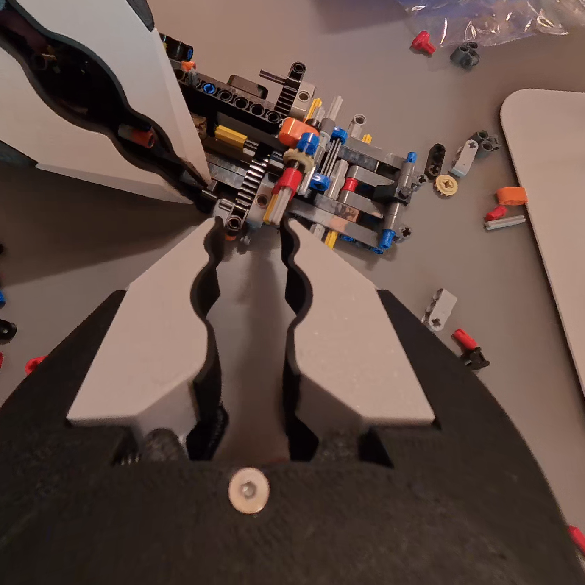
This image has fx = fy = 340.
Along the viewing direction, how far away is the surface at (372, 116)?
202 mm

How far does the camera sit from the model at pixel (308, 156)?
145 mm

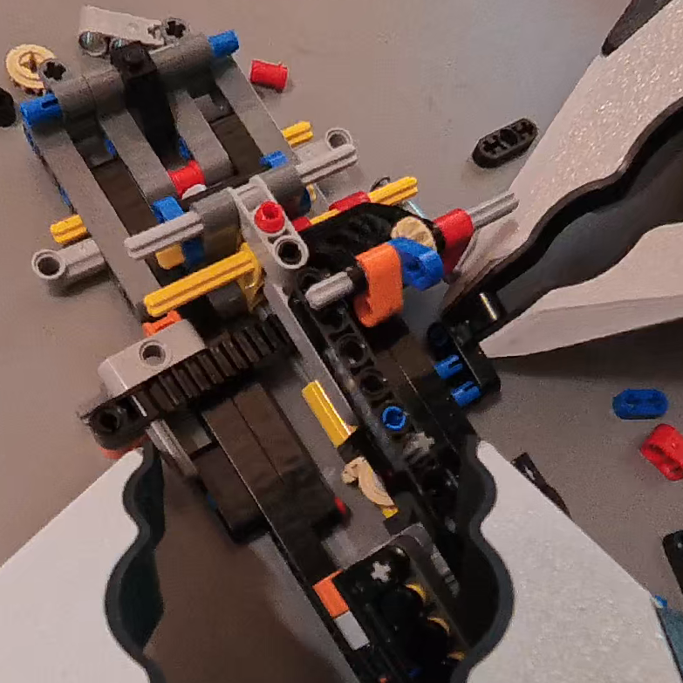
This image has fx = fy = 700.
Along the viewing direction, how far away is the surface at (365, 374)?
146 mm

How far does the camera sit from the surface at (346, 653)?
136 mm

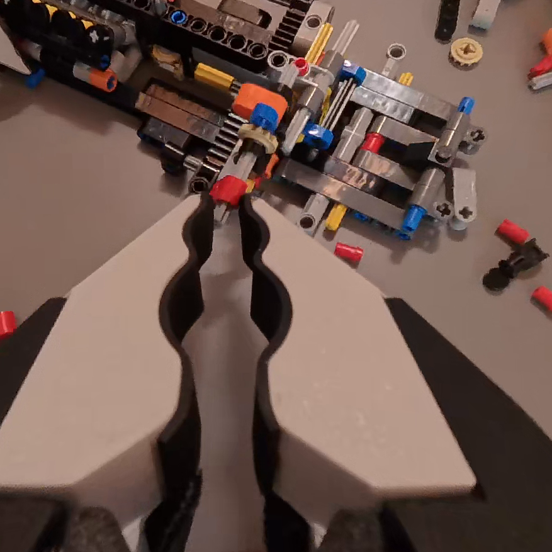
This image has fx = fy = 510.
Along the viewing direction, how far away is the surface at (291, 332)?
89 mm

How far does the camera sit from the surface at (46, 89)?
202 mm

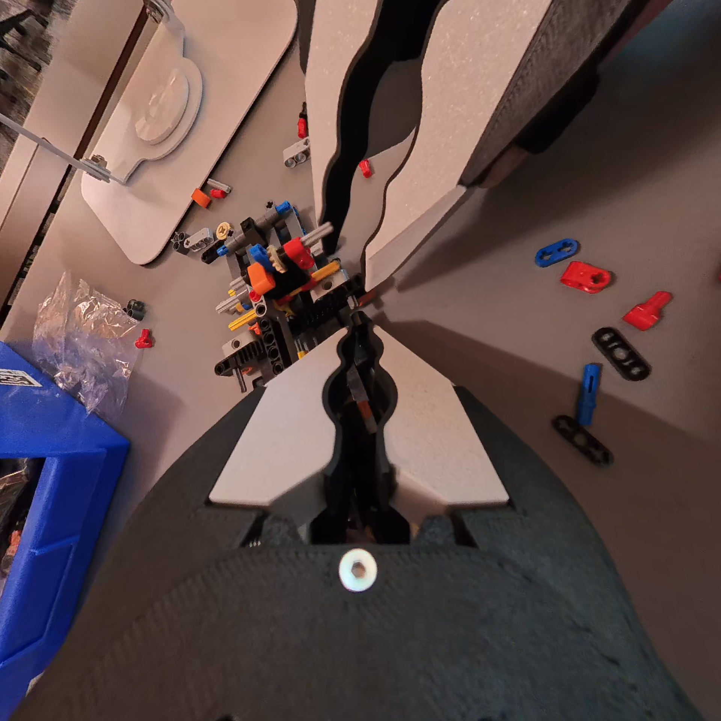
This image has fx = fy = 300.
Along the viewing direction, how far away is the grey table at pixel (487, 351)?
140 mm

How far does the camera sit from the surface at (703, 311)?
112 mm

